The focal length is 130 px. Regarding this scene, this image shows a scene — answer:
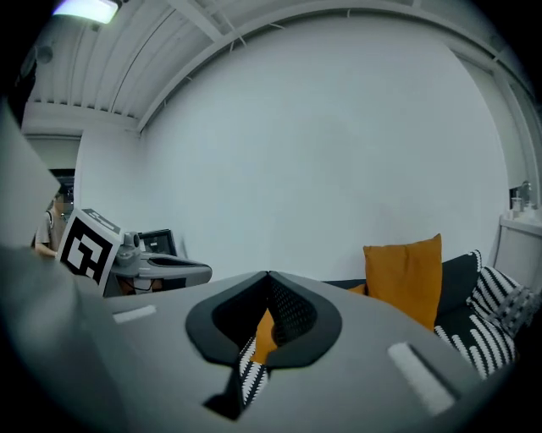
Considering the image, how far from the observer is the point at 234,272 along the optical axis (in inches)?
34.21

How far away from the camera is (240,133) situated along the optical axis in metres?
0.75

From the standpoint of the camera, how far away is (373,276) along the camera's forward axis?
16.36 inches

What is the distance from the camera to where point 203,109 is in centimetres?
88.1

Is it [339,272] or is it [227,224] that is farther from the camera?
[227,224]

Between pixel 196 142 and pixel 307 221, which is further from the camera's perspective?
pixel 196 142

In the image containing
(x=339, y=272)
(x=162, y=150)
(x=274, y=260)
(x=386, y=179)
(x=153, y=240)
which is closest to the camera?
(x=386, y=179)

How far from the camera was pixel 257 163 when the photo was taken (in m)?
0.72

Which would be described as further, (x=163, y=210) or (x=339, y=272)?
(x=163, y=210)

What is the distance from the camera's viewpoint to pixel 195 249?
3.392 ft

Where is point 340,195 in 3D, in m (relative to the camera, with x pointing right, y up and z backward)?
(0.330, 0.085, -0.569)

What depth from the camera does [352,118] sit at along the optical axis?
1.633ft

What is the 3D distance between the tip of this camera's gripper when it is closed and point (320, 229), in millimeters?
574

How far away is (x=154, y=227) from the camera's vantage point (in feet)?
4.58

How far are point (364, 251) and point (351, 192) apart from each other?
27.7 cm

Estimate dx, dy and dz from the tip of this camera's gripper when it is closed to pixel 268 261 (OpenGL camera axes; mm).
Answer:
(-12, -241, -645)

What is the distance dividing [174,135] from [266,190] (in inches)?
52.31

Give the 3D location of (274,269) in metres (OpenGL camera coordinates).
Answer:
(0.017, -0.339, -0.739)

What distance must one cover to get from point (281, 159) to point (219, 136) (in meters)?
0.54

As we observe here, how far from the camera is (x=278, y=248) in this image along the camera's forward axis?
0.72m

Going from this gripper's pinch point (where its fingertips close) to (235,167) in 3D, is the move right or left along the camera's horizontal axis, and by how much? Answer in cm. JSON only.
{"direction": "left", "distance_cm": 23.3}

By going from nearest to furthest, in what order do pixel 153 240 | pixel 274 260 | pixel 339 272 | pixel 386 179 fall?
pixel 386 179, pixel 339 272, pixel 274 260, pixel 153 240

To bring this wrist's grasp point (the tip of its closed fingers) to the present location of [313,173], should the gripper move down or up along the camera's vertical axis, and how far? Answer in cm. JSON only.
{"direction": "up", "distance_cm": 25.3}

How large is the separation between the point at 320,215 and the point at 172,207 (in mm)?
1383

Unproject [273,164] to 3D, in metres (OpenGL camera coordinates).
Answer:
(0.006, 0.274, -0.687)

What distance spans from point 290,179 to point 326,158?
21.4 cm

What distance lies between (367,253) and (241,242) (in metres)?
0.70
